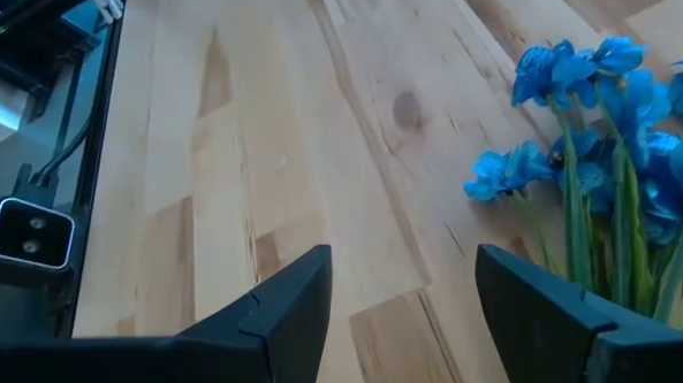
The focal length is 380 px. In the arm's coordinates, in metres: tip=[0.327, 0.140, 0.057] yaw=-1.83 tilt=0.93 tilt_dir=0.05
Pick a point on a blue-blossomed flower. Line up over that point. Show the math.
Blue-blossomed flower: pixel (608, 138)
Going straight down, the gripper lands at: (457, 309)
Error right in the image ≈ 0.071 m
Error up in the image ≈ 0.055 m
Image right, in the arm's axes = (cos(yaw), sin(yaw)) = (cos(-1.83), sin(-1.83)) = (-0.256, -0.967)
Image up, in the arm's axes = (-sin(yaw), cos(yaw)) = (0.967, -0.256)
Move = error right × image right + error up × image up = 0.071 × (-0.256, -0.967) + 0.055 × (0.967, -0.256) = (0.035, -0.083) m
Target = tip + move = (0.327, 0.140) + (0.035, -0.083) = (0.362, 0.057) m
Length of the move = √(0.035² + (-0.083)²) = 0.090 m
Already lined up (within 0.02 m)? 0.090 ≥ 0.02, so no
